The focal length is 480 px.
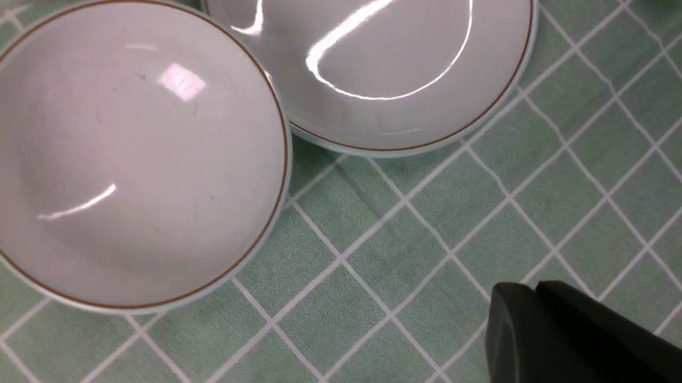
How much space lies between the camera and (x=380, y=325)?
25.2 centimetres

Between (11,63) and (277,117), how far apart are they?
0.397ft

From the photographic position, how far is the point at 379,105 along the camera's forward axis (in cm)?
26.0

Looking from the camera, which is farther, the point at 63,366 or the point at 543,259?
the point at 543,259

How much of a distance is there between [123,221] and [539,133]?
233mm

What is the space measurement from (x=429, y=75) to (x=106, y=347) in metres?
0.214

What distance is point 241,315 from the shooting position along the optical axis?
9.41 inches

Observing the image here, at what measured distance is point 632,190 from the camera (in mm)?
292

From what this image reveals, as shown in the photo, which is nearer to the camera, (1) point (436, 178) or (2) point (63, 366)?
(2) point (63, 366)

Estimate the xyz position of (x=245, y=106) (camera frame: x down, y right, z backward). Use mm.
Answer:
(-45, -48, -236)

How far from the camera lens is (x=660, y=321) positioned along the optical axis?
0.933 feet

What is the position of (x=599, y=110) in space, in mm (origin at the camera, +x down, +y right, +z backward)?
(-53, 157, -296)

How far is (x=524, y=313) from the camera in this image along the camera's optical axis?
9.9 cm

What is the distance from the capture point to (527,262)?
0.895 feet

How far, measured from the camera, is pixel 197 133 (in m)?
0.246

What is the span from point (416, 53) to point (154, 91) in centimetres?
14.1

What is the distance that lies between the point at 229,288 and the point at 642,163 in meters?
0.255

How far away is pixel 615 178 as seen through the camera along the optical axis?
0.955ft

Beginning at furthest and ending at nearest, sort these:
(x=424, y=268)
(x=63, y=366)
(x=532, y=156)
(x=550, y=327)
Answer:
(x=532, y=156) → (x=424, y=268) → (x=63, y=366) → (x=550, y=327)

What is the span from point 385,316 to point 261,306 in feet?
0.213

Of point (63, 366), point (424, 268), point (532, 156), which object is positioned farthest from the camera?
point (532, 156)

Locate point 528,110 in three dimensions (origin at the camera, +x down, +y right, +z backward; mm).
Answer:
(-52, 110, -287)
